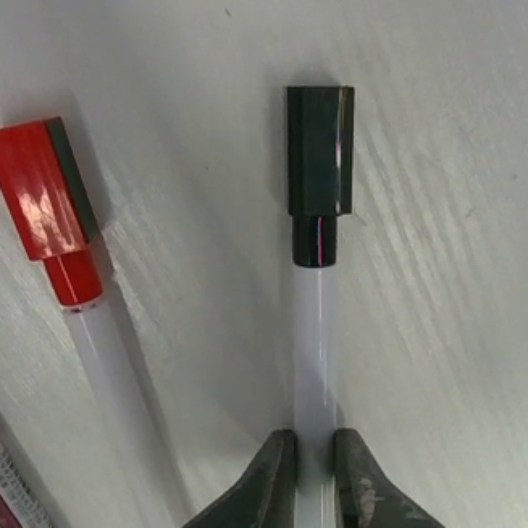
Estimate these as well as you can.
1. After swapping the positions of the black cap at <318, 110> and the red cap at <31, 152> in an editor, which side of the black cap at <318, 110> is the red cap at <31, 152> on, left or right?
right
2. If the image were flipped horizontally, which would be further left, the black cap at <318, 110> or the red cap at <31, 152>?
the black cap
